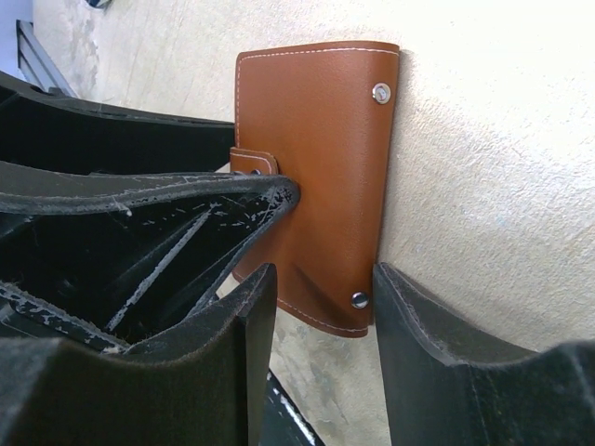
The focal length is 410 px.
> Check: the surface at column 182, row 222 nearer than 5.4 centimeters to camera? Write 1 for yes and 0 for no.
0
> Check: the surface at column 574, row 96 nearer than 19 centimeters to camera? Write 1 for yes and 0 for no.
1
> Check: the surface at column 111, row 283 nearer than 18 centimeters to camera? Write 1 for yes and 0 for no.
1
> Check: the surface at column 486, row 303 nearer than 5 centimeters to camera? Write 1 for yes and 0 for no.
0
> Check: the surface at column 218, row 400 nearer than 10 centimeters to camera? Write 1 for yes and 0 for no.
1
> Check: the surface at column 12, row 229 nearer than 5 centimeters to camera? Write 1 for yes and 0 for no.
0
